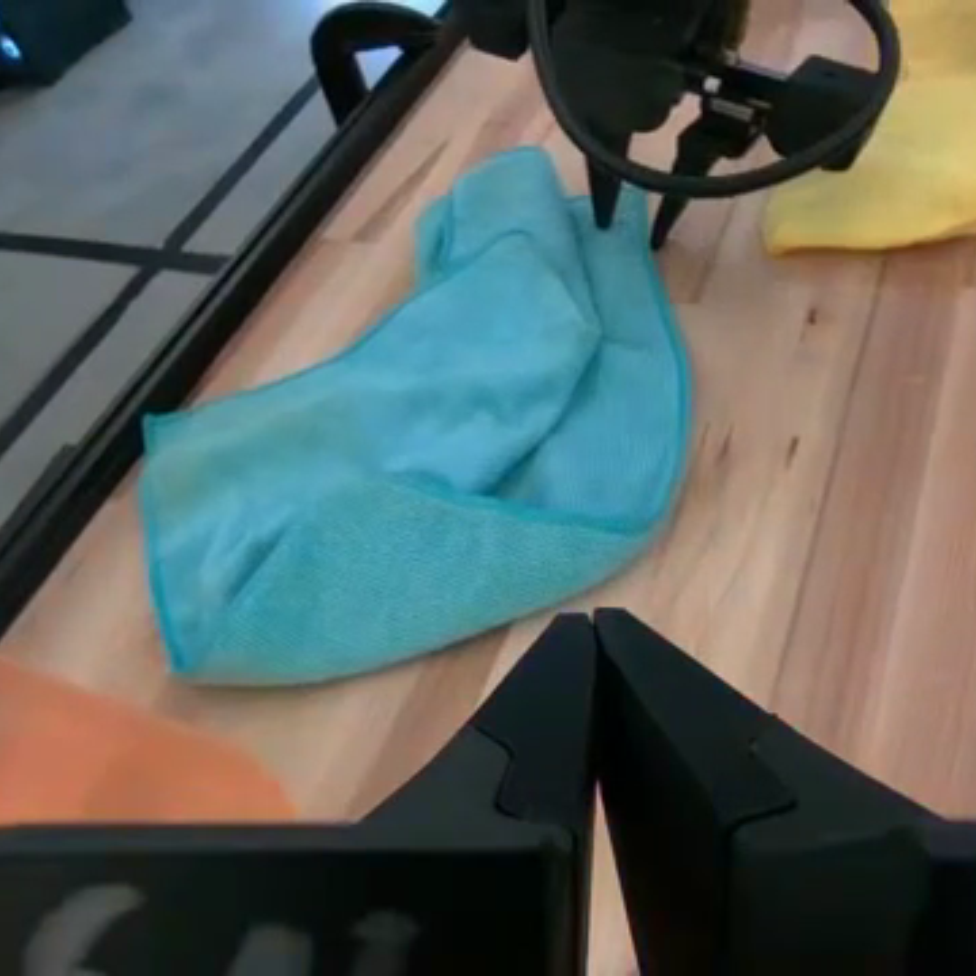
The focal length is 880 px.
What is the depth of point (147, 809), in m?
0.31
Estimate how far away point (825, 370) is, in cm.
37.8
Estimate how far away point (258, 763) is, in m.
0.32
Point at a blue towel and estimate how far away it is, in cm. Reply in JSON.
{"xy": [391, 500], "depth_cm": 35.4}
